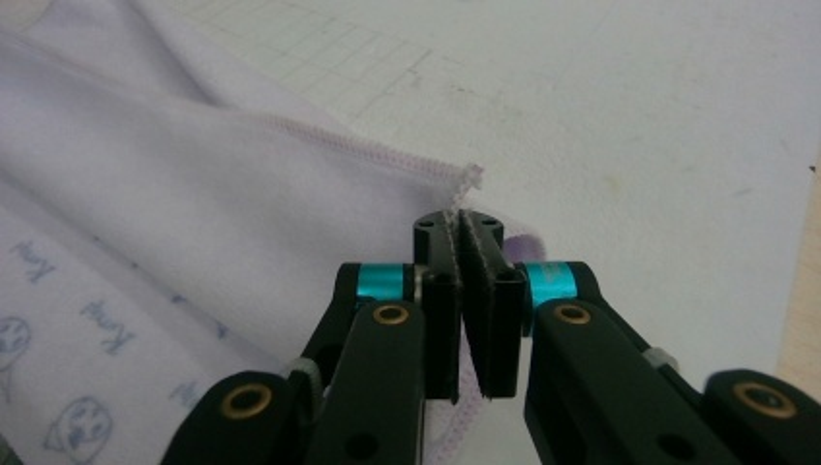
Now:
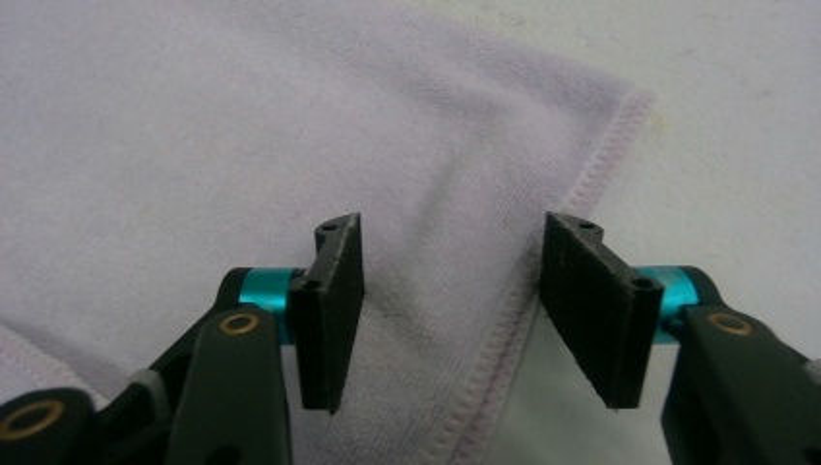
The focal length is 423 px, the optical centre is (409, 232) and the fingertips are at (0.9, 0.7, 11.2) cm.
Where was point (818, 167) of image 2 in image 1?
[723, 218]
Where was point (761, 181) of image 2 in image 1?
[685, 225]
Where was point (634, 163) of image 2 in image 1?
[597, 210]
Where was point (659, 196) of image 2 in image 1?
[613, 233]
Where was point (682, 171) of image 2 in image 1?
[630, 217]
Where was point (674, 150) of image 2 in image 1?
[626, 202]
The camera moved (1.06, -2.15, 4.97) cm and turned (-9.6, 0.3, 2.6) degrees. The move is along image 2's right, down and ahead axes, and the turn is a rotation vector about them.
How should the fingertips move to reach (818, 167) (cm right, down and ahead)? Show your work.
Same point in image 1: (723, 218)
Lens distortion: small
Without the rotation = (723, 218) rotated by (9.6, -0.3, -2.6) degrees = (724, 132)
Shift in x = 724 - 818 = -94 px
Pixels from centre = 724 - 409 = 315 px
Depth = (focal length * move right - pixels from centre * move ahead) / shift = (423 * 1.06 - 315 * 4.97) / (-94) = (448.38 - 1565.55) / (-94) = -1117.17 / (-94) = 11.9 cm
Right of the camera = (x - centre x) * depth / focal length = (818 - 409) * 11.9 / 423 = 11.5 cm
Down from the camera = (y - centre y) * depth / focal length = (167 - 232) * 11.9 / 423 = -1.8 cm
Offset = (right, down, depth) - fingertips = (11.5, -1.8, 11.9) - (0.9, 0.7, 11.2) = (10.6, -2.5, 0.7) cm
If I closed now, would that point be between the fingertips? no
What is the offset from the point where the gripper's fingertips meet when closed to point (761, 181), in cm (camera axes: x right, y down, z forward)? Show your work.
Same point in image 1: (685, 225)
Lens distortion: small
Without the rotation = (685, 225) rotated by (9.6, -0.3, -2.6) degrees = (685, 141)
Shift in x = 685 - 761 = -76 px
Pixels from centre = 685 - 409 = 276 px
Depth = (focal length * move right - pixels from centre * move ahead) / shift = (423 * 1.06 - 276 * 4.97) / (-76) = (448.38 - 1371.72) / (-76) = -923.34 / (-76) = 12.1 cm
Right of the camera = (x - centre x) * depth / focal length = (761 - 409) * 12.1 / 423 = 10.1 cm
Down from the camera = (y - centre y) * depth / focal length = (181 - 232) * 12.1 / 423 = -1.5 cm
Offset = (right, down, depth) - fingertips = (10.1, -1.5, 12.1) - (0.9, 0.7, 11.2) = (9.2, -2.2, 0.9) cm
If I closed now, would that point be between the fingertips? no
